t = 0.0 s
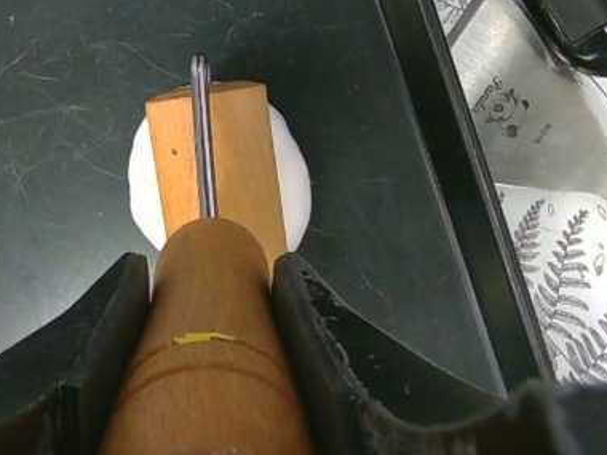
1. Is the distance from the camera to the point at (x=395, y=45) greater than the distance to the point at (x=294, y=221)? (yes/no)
Yes.
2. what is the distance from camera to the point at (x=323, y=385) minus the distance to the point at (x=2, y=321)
-21.5 centimeters.
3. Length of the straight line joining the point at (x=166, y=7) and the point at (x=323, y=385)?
24.9 centimeters.
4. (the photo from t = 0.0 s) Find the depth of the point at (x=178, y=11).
29.4 centimeters.
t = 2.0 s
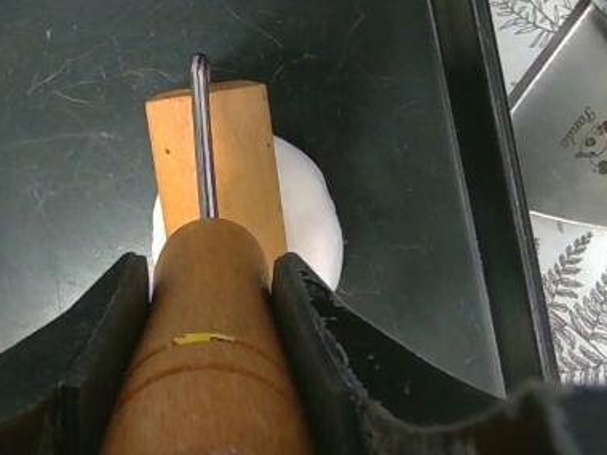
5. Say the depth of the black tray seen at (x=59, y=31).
27.3 centimeters.
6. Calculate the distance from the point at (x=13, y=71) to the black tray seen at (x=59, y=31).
2.6 centimeters.
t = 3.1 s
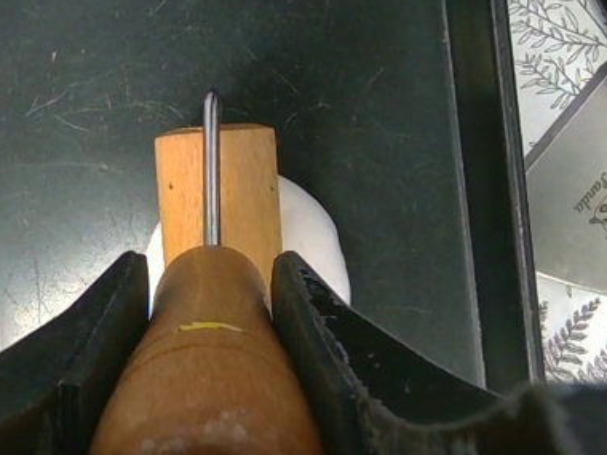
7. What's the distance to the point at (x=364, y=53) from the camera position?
27.4 centimeters.
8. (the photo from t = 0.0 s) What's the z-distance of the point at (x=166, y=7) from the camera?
29.4 centimeters.
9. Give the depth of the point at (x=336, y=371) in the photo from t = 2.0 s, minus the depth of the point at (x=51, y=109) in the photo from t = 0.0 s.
-20.6 centimeters.
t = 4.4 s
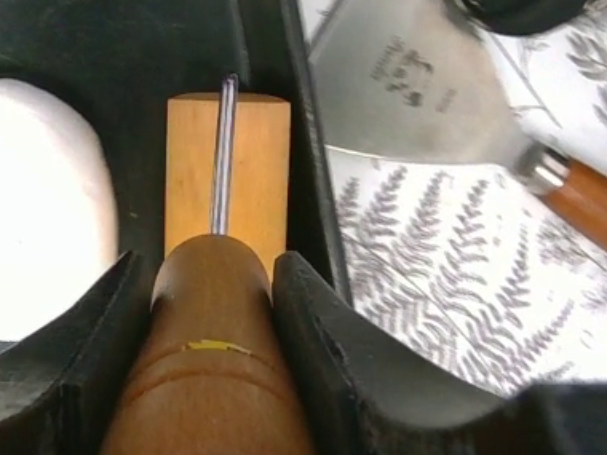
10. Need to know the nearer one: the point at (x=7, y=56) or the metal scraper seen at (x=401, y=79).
The point at (x=7, y=56).
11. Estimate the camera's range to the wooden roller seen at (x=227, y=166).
21.0 centimeters.
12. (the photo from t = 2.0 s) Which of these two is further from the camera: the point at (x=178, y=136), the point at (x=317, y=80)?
The point at (x=317, y=80).
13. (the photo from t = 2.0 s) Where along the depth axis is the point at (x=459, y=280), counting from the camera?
29.6 centimeters.
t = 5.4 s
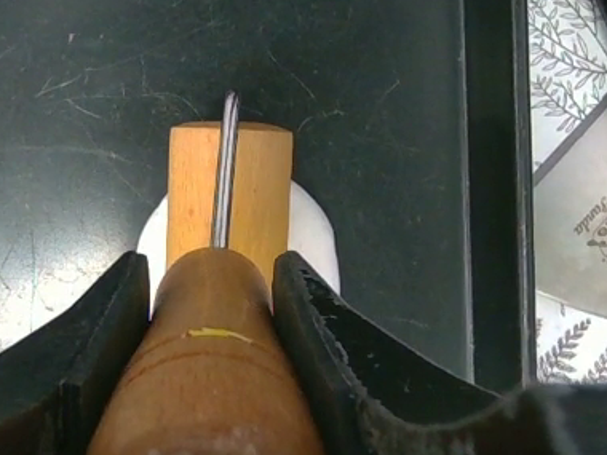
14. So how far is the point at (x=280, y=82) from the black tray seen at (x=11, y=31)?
10.6 centimeters.
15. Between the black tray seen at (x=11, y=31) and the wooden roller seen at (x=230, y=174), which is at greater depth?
The black tray.
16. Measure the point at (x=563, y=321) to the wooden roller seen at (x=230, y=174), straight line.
16.8 centimeters.
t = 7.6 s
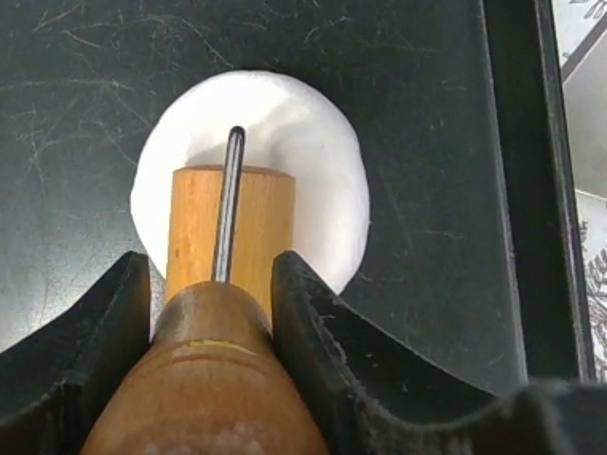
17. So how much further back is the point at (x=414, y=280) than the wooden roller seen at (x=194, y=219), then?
6.1 centimeters.
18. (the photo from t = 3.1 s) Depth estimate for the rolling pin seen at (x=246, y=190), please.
21.4 centimeters.
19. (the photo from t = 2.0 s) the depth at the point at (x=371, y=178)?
28.9 centimeters.
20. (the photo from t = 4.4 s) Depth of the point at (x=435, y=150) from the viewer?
27.4 centimeters.
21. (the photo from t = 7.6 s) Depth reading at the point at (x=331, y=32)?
26.1 centimeters.
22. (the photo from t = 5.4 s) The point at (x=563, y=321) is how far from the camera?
30.2 centimeters.
